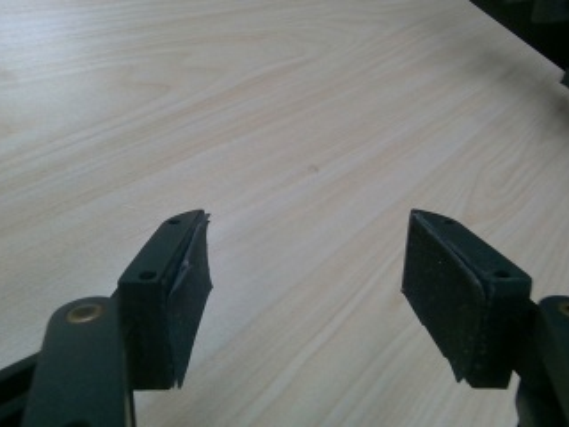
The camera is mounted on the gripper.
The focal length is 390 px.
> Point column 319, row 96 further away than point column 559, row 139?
No.
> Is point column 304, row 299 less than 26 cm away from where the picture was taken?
Yes.
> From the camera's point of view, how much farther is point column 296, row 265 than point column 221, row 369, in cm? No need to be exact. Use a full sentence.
The range offset of point column 296, row 265 beyond point column 221, row 369 is 4 cm.
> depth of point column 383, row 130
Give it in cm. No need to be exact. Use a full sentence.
The distance between the camera and point column 383, row 130 comes out to 26 cm.
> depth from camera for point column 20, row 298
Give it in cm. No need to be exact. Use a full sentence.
The camera sees point column 20, row 298 at a depth of 13 cm.
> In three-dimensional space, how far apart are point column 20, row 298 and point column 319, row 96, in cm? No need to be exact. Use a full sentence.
The distance separating point column 20, row 298 and point column 319, row 96 is roughly 20 cm.
